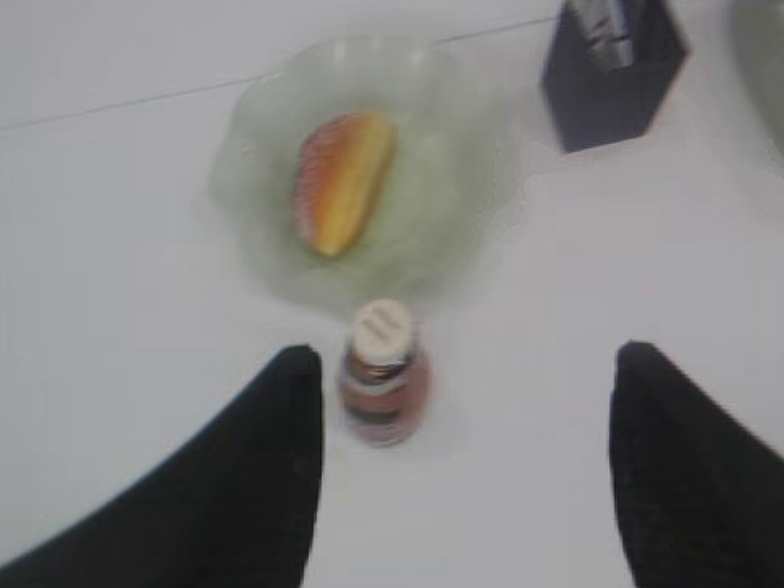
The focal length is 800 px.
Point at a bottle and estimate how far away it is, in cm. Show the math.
Position in the image: (383, 384)
Endpoints: (342, 372), (428, 372)
Apparent span = 428 - 342 = 86 px
Real span: about 4.9 cm
Distance from the camera = focal length * real span / apparent span = 800 * 4.9 / 86 = 45.6 cm
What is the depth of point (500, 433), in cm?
54.2
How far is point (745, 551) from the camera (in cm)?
7.1
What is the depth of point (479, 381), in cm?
55.7
